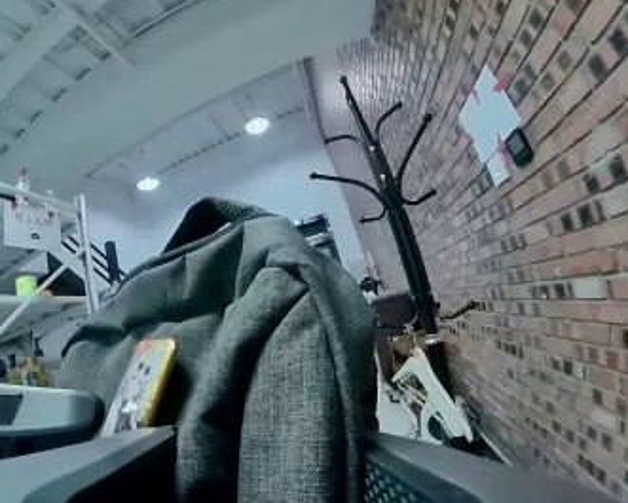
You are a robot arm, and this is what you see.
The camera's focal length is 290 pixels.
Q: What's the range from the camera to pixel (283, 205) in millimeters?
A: 5953
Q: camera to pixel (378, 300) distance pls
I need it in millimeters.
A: 2763
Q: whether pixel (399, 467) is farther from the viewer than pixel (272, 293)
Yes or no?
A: no
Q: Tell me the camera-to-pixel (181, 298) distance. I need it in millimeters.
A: 117
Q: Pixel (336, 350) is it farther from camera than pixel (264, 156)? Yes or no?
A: no
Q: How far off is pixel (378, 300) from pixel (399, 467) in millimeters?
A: 2802
